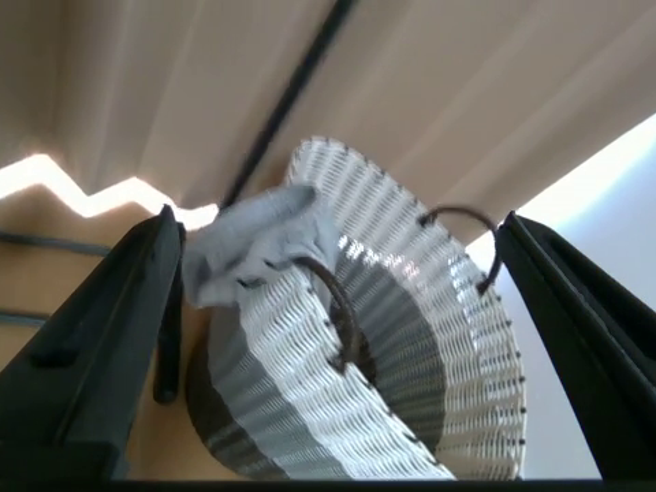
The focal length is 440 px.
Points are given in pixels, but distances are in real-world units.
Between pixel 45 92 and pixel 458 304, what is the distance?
2.546 feet

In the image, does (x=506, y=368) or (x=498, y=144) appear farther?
(x=498, y=144)

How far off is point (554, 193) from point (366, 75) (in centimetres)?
56.4

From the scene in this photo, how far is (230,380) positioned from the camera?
0.653 metres

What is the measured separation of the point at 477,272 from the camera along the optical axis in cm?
68.9

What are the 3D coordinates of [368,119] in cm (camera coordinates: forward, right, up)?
(90.5, 8.1, 25.6)

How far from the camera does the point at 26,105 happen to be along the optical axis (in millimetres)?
748

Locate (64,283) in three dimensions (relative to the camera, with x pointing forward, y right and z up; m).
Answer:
(0.784, -0.479, -0.069)

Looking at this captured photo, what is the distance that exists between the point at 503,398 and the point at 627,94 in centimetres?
66.2

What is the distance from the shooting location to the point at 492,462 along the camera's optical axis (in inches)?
22.52

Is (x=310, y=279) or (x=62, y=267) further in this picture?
(x=62, y=267)

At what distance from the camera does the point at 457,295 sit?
72.0 cm

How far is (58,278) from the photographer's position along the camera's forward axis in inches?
30.64

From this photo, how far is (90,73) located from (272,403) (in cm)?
60.4

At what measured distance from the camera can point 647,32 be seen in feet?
2.530

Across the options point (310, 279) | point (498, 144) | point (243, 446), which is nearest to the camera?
point (310, 279)

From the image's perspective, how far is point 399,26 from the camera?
0.748m

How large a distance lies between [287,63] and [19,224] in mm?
569

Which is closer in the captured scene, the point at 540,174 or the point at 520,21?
the point at 520,21

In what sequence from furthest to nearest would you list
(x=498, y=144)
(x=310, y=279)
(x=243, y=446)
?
(x=498, y=144) → (x=243, y=446) → (x=310, y=279)

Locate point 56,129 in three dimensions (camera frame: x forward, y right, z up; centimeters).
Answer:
(80.3, -50.7, 21.9)

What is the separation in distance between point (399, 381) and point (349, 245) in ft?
0.878

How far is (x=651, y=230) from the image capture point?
91.6cm
